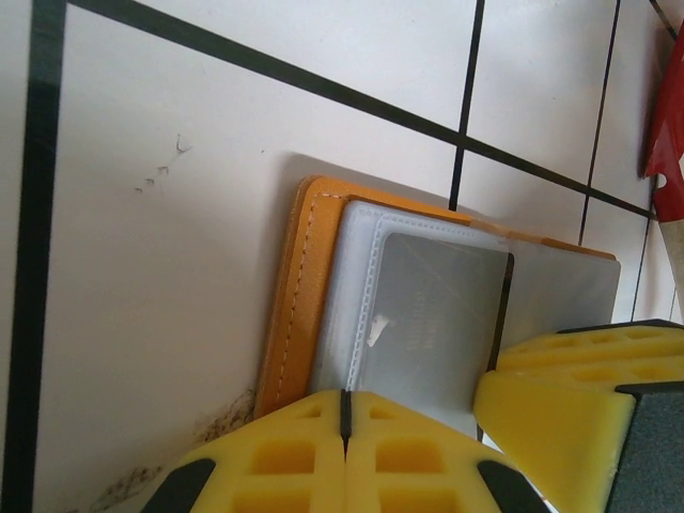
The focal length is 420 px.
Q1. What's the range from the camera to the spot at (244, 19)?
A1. 7.6 centimetres

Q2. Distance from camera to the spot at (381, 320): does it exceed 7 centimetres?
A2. yes

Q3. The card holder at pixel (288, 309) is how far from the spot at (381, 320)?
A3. 2.3 centimetres

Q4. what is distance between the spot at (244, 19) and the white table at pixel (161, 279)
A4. 4.9 centimetres

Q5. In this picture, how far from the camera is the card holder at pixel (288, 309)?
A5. 8.6 centimetres

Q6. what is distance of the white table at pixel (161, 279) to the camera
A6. 7.3 centimetres

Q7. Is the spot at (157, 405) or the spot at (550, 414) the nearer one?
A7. the spot at (157, 405)

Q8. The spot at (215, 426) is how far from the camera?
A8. 8.4 centimetres

